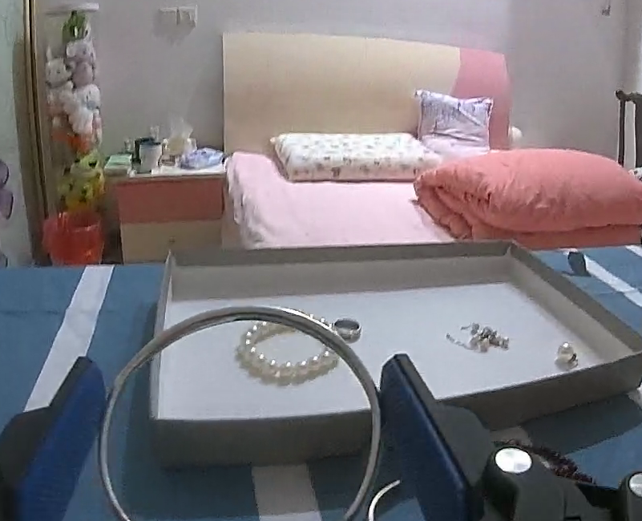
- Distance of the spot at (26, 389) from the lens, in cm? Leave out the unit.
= 25.9
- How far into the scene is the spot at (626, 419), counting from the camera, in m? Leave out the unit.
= 0.269
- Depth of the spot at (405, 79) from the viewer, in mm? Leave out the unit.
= 2261
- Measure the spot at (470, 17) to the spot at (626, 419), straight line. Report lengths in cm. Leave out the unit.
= 251.2
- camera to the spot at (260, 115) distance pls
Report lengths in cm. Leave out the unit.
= 215.6
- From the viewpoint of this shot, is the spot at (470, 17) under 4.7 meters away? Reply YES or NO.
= YES
